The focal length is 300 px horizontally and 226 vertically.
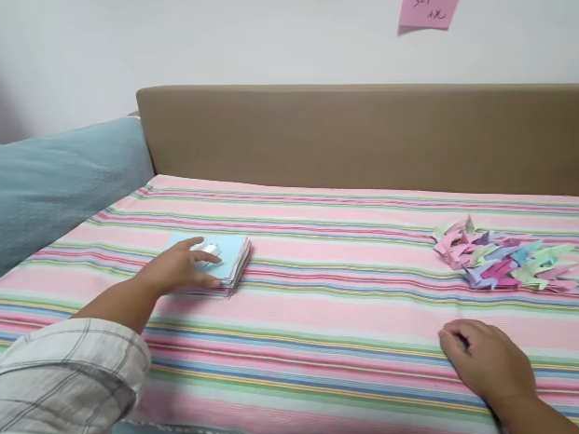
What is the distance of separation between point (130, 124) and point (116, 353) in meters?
0.937

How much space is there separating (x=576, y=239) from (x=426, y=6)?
823mm

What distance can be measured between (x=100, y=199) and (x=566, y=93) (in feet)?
4.114

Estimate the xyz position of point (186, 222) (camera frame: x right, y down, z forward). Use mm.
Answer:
(-245, 14, 729)

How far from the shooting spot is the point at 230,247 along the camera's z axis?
0.539 metres

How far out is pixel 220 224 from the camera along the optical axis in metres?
0.717

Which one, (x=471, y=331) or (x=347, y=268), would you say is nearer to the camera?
(x=471, y=331)

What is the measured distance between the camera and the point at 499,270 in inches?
18.76

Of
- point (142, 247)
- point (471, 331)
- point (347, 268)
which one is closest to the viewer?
point (471, 331)

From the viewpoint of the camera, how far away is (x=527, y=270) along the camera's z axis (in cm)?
47.8

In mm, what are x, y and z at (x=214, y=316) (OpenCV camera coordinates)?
(-109, 192, 458)

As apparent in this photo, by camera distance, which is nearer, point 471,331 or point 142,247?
point 471,331

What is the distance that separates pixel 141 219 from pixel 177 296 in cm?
34.1

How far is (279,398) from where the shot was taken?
1.192ft

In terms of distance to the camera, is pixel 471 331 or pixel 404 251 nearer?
pixel 471 331

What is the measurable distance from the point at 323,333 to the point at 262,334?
8.3cm

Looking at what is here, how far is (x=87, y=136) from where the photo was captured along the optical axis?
0.833 metres

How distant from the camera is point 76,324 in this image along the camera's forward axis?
280 mm

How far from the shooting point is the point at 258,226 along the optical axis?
2.305ft

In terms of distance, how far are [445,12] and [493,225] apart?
2.396ft

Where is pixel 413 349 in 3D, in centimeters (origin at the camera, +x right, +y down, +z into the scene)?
(16.3, 22.8, 40.0)

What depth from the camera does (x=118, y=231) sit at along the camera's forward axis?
0.687m

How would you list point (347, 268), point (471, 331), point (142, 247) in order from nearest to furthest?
point (471, 331)
point (347, 268)
point (142, 247)
